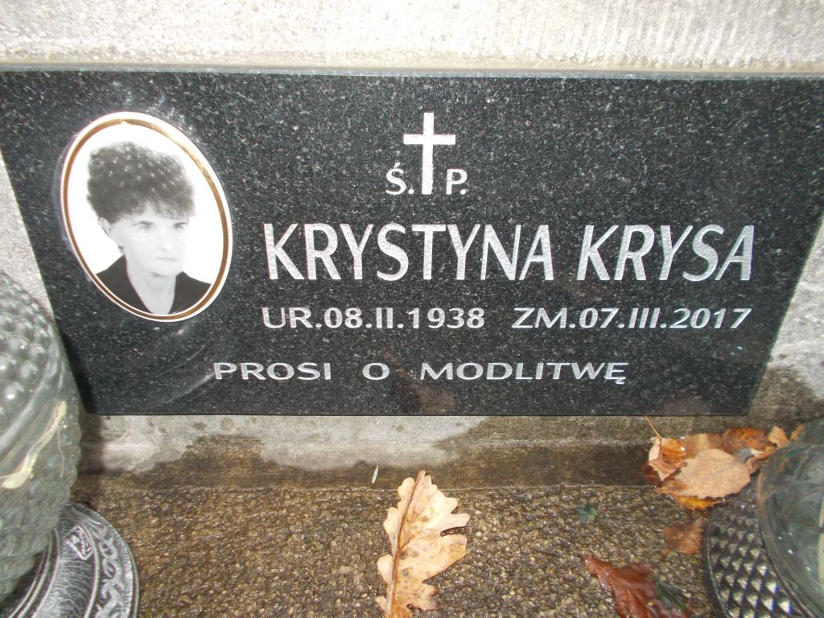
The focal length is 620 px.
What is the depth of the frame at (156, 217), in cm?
30.5
